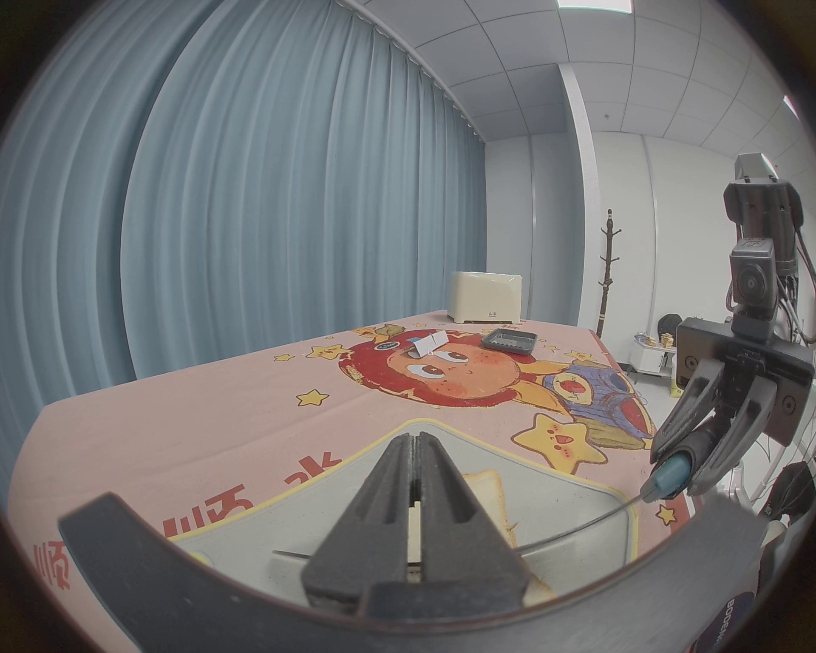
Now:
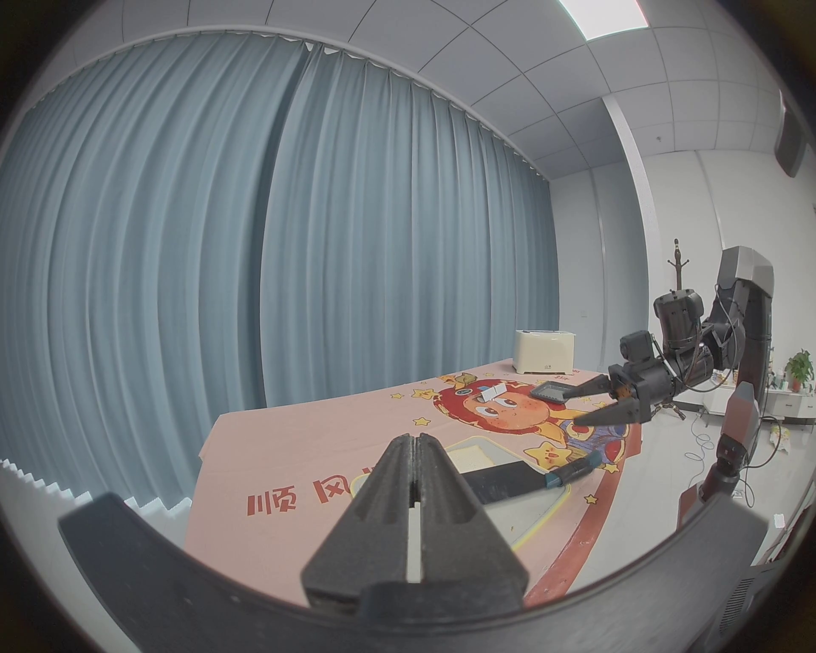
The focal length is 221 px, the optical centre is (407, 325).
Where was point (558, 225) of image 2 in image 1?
[489, 187]
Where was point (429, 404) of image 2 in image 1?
[333, 367]
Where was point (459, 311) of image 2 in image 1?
[381, 262]
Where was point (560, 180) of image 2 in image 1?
[496, 142]
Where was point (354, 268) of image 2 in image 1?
[248, 201]
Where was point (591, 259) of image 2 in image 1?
[521, 222]
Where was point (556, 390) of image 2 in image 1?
[511, 340]
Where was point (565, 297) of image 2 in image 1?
[493, 259]
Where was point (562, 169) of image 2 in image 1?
[500, 133]
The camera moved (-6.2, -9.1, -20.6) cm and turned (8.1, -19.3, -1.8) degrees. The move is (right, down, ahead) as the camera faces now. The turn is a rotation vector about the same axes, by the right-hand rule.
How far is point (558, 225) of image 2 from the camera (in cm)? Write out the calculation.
In image 1: (489, 187)
Lens distortion: too large to triangulate
Estimated depth ≈ 248.7 cm
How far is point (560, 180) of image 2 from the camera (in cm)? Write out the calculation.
In image 1: (496, 142)
Lens distortion: too large to triangulate
Estimated depth ≈ 234.9 cm
